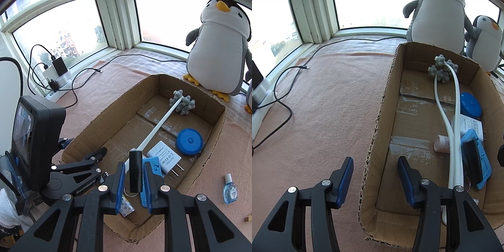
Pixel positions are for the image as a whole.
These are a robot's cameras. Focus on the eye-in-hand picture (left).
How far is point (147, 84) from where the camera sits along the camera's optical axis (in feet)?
0.795

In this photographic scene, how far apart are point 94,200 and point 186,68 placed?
1.302ft

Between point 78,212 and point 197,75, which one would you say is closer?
point 78,212

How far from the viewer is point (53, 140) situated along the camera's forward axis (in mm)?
90

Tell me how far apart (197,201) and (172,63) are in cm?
43.1

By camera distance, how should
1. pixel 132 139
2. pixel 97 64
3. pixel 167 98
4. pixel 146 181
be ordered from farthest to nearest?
pixel 97 64 → pixel 167 98 → pixel 132 139 → pixel 146 181

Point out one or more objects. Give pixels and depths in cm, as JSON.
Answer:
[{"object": "black cylinder", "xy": [135, 172], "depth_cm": 10.9}, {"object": "white-handled grey massager", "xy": [183, 101], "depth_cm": 20.1}, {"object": "small blue bottle", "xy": [230, 189], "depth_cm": 12.4}, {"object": "white power adapter", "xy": [162, 157], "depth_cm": 17.4}, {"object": "blue round case", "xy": [189, 142], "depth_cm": 18.2}]

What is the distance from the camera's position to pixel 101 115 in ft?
0.660

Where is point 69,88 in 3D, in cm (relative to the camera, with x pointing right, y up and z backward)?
(-19.8, 13.3, -37.1)

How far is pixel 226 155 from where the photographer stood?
170 millimetres

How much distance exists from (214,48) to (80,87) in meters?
0.412

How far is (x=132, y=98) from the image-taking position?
232 millimetres

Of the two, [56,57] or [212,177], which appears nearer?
[212,177]

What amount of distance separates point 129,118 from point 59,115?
17.5 centimetres

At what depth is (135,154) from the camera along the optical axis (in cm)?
11.5

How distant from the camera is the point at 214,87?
24.6 centimetres

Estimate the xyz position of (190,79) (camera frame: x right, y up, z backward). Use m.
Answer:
(0.183, 0.137, -0.295)

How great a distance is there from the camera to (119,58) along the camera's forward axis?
1.483 ft
